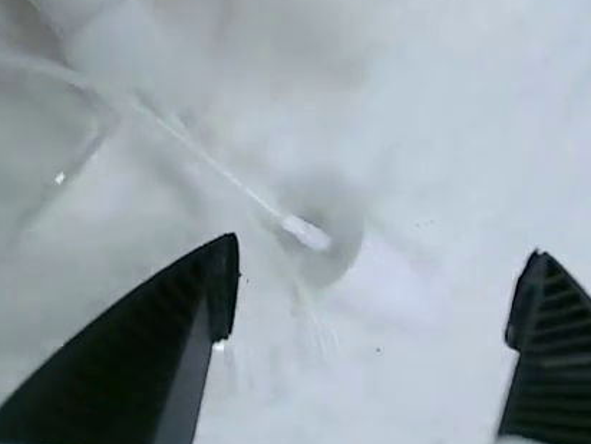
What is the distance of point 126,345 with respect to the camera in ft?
0.337

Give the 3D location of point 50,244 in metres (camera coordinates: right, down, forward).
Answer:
(-0.067, 0.006, 0.177)

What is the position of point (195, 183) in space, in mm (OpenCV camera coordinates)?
(-28, -11, 182)

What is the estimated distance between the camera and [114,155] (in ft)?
0.574

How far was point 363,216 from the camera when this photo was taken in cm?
19.6

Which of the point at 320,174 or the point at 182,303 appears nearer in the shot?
the point at 182,303

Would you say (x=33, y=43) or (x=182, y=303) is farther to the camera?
(x=33, y=43)

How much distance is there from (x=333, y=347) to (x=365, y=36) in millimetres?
95

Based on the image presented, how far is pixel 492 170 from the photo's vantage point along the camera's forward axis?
8.23 inches

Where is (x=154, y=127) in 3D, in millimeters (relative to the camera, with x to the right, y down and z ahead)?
(-39, -26, 175)

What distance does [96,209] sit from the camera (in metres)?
0.177

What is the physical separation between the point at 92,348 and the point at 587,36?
18.3 cm

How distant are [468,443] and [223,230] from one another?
113mm

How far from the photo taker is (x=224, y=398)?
0.200 meters

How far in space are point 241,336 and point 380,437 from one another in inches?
2.32

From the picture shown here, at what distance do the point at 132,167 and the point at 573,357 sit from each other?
0.120 m

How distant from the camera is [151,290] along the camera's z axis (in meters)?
0.117

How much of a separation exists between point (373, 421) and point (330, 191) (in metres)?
0.077

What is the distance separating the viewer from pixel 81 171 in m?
0.174

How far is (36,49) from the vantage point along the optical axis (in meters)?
0.163

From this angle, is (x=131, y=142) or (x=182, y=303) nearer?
(x=182, y=303)
